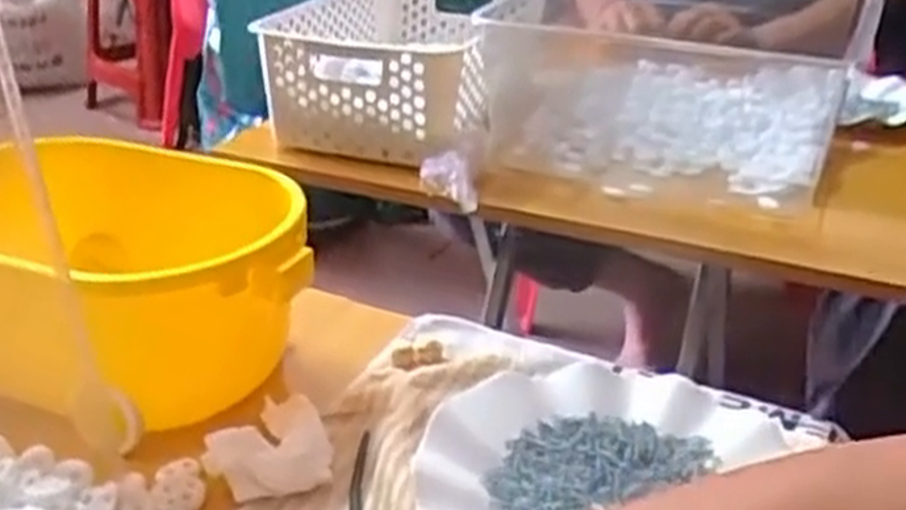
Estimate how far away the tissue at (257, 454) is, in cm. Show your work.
Edges: (207, 471), (326, 429)
True size: about 6.3 cm
Size in pixels = sqrt((326 - 207)^2 + (471 - 429)^2) = 126 px
Focal length: about 1050 px
Depth = focal length * true size / size in pixels = 1050 * 6.3 / 126 = 52.5 cm
